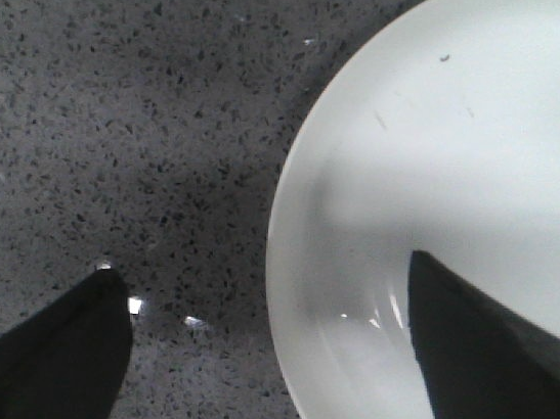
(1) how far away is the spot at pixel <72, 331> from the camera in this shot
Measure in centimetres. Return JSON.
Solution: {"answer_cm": 8.6}
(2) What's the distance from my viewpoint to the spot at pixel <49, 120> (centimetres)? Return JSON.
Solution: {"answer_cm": 16.4}
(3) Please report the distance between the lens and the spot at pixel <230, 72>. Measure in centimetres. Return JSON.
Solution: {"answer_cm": 16.6}
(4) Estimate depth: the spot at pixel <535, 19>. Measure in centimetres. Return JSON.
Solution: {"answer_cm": 16.6}
